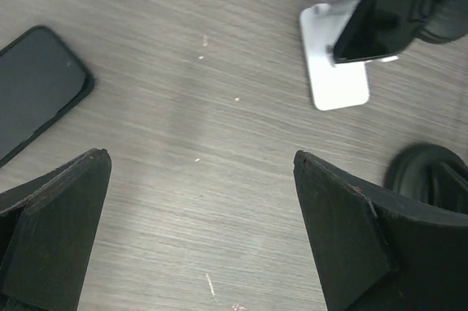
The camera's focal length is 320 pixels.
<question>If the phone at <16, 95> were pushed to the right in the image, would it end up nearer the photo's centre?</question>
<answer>Yes</answer>
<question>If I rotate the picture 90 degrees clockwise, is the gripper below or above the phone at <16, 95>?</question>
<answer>Below</answer>
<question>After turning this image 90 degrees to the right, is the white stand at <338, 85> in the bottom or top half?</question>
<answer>Bottom</answer>
